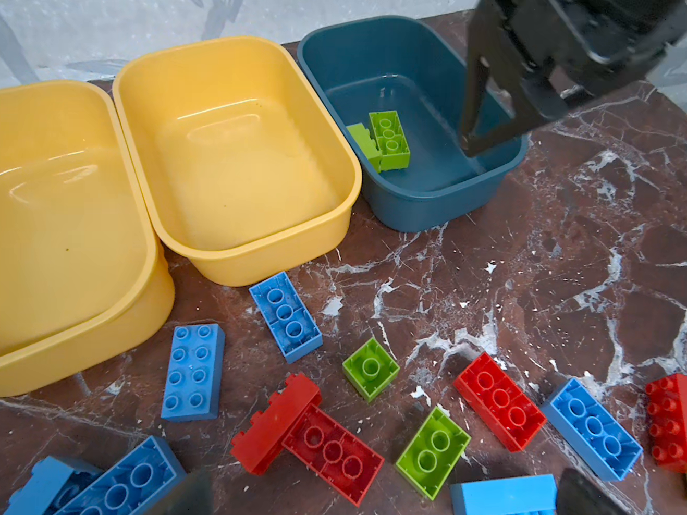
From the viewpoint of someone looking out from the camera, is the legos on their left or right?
right
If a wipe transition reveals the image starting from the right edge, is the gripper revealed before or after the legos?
after
